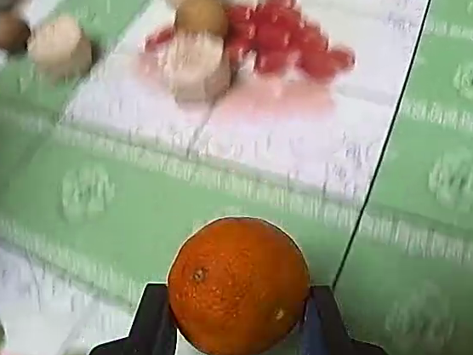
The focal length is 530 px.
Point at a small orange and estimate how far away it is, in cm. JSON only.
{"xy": [236, 277], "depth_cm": 10.3}
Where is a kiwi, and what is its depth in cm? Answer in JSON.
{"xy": [199, 15], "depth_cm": 21.0}
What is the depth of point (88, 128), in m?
0.21
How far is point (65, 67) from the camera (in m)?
0.22
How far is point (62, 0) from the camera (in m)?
0.28
